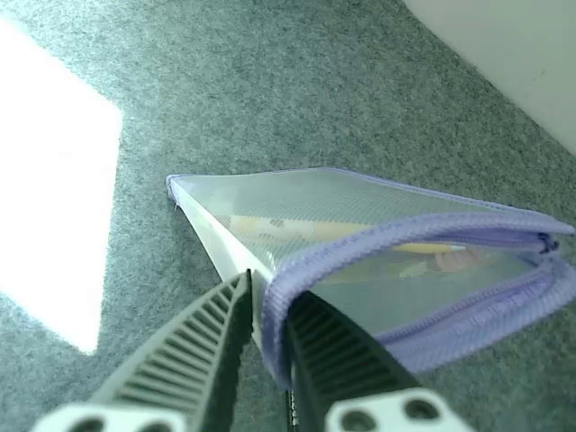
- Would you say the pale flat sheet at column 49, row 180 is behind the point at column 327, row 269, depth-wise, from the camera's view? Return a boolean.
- true
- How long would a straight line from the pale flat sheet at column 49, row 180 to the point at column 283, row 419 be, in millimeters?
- 219 mm
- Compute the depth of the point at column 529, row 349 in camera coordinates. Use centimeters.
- 35.1 cm
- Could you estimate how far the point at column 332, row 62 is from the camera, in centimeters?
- 36.6 cm
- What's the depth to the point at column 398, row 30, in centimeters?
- 40.5 cm
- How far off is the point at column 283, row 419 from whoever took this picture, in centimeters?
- 27.0 cm
